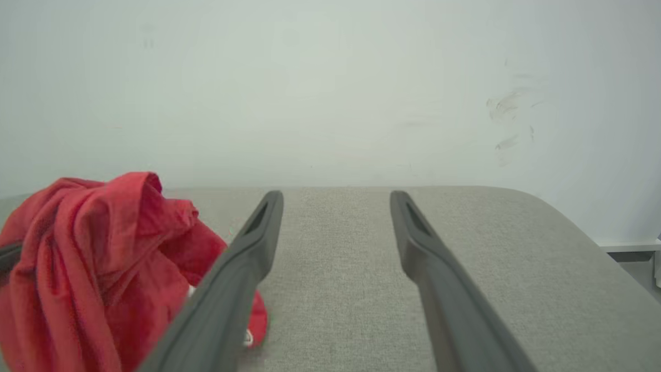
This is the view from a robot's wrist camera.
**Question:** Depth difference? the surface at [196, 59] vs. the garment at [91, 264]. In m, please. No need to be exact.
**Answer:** 0.40 m

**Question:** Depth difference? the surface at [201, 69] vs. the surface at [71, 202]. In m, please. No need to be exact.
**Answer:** 0.40 m

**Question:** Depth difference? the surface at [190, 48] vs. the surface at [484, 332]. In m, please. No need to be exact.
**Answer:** 0.48 m

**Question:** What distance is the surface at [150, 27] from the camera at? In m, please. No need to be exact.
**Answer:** 0.52 m

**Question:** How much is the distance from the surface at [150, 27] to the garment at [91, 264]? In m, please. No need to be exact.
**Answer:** 0.56 m

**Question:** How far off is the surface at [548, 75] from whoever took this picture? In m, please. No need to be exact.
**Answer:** 0.51 m

